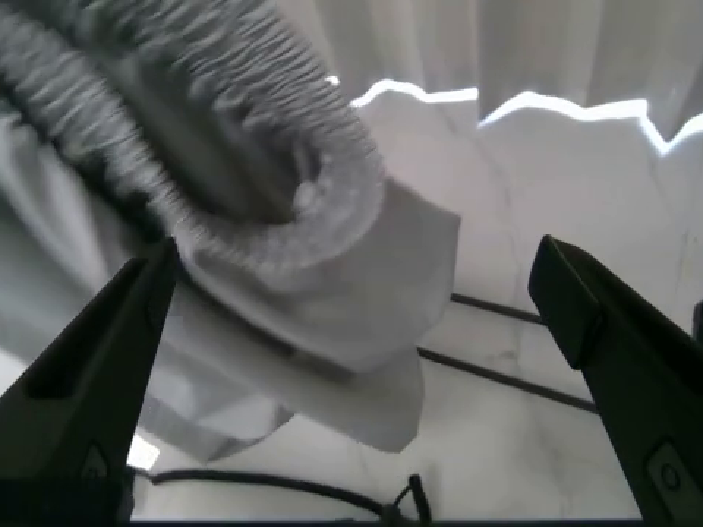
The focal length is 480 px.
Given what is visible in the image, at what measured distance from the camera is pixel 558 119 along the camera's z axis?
4.039ft

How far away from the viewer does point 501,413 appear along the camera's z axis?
92.2 cm

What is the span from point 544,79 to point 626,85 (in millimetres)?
181

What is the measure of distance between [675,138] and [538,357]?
2.046ft

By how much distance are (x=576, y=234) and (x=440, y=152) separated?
40.5 centimetres

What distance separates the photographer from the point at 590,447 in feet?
2.82

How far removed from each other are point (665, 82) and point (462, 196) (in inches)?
19.11

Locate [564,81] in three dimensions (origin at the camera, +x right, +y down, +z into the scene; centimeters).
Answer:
(51.8, -44.6, 118.0)

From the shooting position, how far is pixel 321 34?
1.27m

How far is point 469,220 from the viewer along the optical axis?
114.3cm

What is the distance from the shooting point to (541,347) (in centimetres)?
95.9

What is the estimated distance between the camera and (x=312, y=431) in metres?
0.99

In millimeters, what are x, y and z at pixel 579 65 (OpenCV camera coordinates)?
(527, -462, 1125)

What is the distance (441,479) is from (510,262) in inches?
18.81

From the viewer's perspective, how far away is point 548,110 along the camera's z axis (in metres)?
1.25

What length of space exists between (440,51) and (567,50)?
1.005 ft

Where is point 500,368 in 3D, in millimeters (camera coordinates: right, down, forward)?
(293, 208, 957)

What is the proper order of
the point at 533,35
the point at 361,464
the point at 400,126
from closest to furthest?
the point at 361,464
the point at 533,35
the point at 400,126

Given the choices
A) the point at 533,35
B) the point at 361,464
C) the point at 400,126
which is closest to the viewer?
the point at 361,464

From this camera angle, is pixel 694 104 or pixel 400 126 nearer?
pixel 694 104

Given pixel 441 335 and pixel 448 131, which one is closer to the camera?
pixel 441 335

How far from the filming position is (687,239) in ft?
3.30
